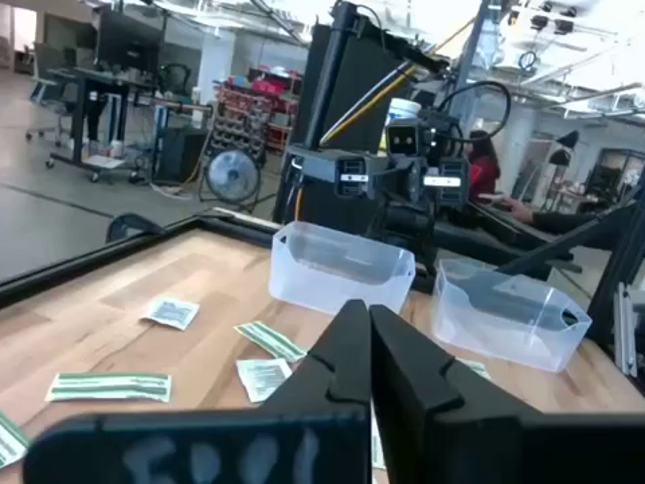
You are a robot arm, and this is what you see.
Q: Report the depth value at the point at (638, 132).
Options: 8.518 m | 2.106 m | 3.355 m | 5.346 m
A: 3.355 m
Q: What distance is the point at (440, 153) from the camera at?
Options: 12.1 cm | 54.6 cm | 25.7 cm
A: 54.6 cm
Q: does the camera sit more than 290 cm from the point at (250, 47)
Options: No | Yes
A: Yes
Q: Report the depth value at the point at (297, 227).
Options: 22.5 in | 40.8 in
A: 22.5 in
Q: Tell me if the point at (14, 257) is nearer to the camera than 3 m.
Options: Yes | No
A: Yes
